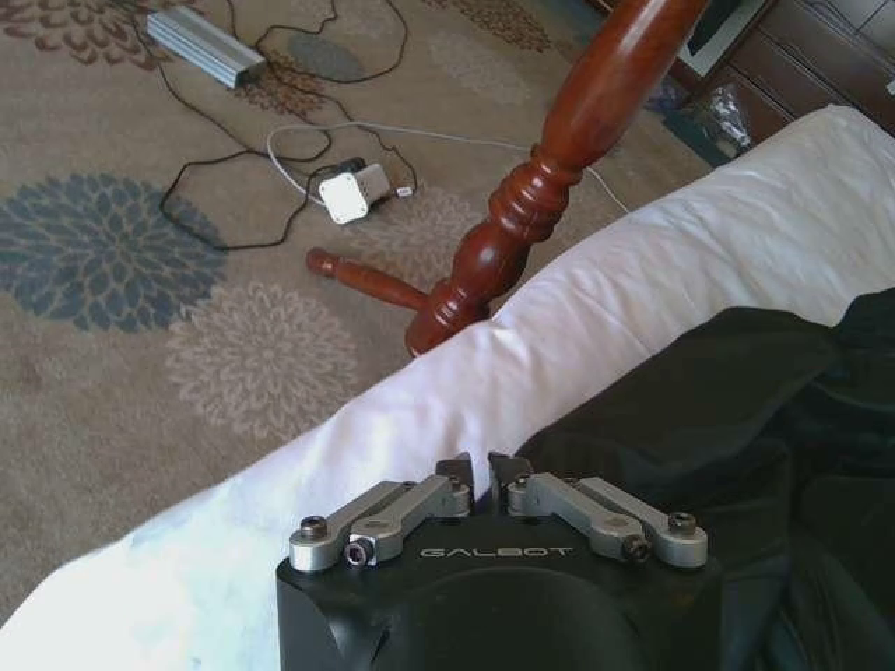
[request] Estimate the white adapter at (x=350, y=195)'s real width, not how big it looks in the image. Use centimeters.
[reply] Approximately 10.2 centimetres
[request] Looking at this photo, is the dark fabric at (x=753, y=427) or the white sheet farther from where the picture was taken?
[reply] The white sheet
